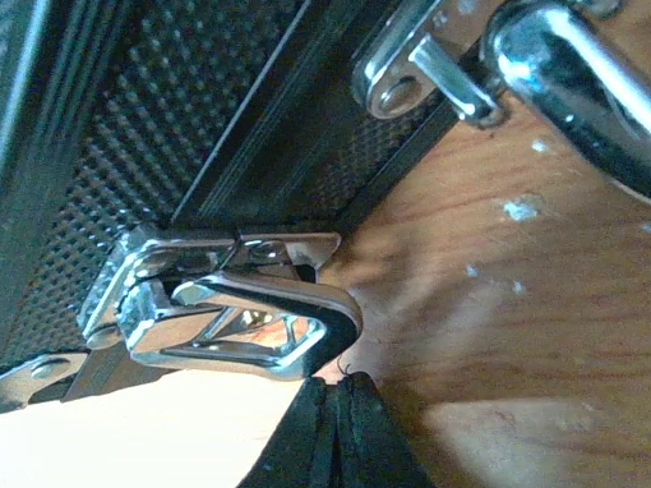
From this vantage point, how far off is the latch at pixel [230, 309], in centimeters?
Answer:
7.8 centimeters.
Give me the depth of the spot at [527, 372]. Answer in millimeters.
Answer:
75 millimeters.
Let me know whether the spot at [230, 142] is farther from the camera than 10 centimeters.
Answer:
No.
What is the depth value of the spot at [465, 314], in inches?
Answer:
3.2 inches.
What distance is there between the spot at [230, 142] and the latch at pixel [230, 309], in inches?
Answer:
1.1 inches.
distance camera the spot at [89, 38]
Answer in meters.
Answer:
0.044 meters.
